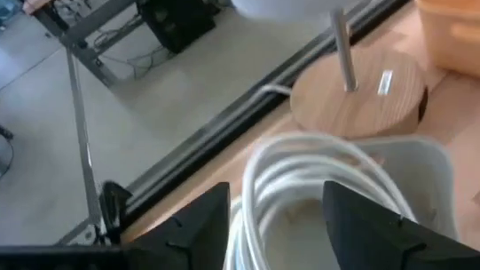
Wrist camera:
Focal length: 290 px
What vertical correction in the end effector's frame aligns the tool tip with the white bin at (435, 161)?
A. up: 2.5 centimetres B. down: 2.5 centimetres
B

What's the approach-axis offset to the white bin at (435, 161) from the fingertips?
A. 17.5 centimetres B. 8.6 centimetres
B

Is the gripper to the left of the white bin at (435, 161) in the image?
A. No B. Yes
B

